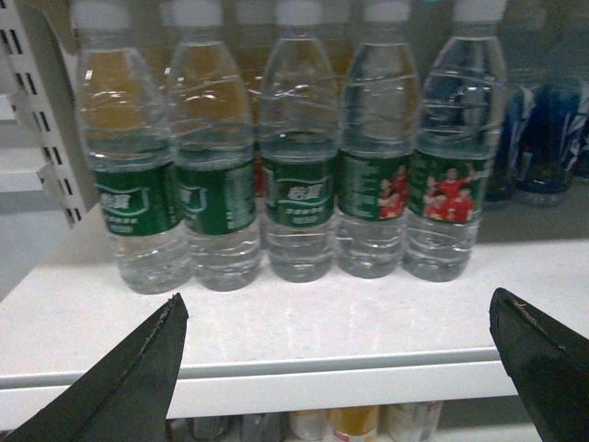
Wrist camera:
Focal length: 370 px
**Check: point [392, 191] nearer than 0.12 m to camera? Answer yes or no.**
No

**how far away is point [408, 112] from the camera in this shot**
27.5 cm

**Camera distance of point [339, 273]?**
34.9 cm

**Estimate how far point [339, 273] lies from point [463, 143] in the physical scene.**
15.5 cm

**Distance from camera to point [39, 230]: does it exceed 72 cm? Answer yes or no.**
No

